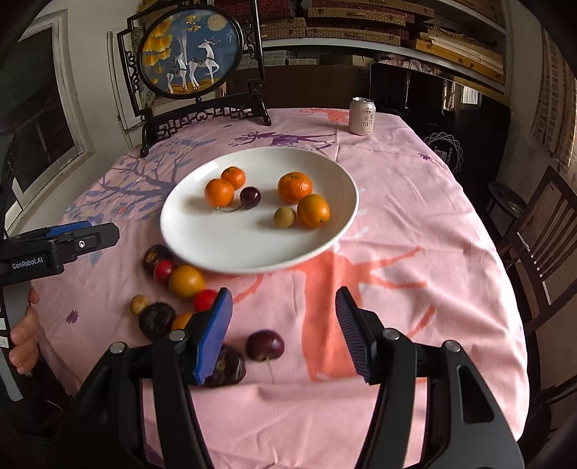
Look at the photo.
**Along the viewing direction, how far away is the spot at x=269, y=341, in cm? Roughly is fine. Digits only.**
16

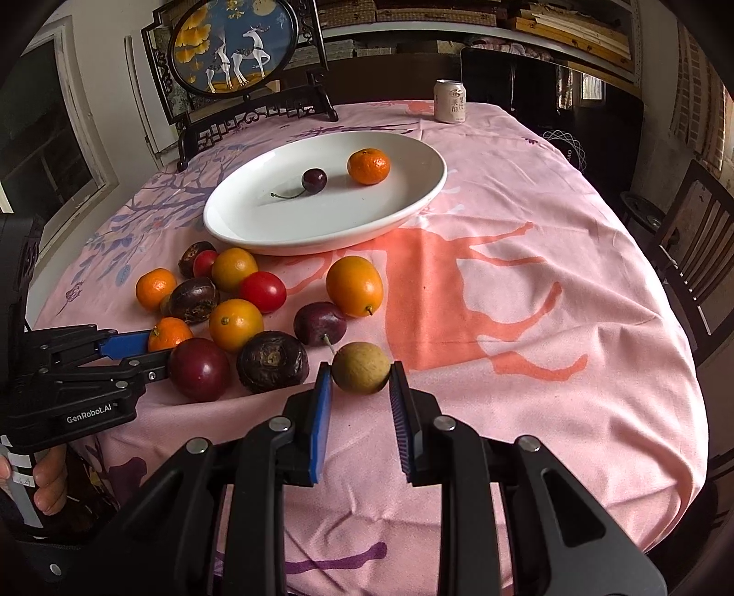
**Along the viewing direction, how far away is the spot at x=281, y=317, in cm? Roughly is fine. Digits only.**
19

